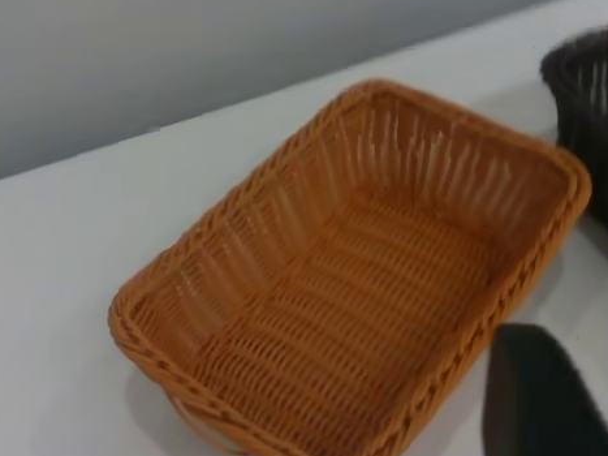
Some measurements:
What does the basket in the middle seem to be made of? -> Wicker or woven plastic
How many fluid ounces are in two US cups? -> 16 fluid ounces
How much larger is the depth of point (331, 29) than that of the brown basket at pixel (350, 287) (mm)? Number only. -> 277
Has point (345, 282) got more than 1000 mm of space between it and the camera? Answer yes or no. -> no
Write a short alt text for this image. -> Empty woven basket on a white surface
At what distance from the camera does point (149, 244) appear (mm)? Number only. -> 651
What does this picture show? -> An empty orange-brown woven basket sits on a white surface, with dark objects partly visible along the right side.
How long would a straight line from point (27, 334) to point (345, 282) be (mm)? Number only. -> 245
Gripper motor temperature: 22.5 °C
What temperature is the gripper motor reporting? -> The gripper motor is reporting 22.5 °C.
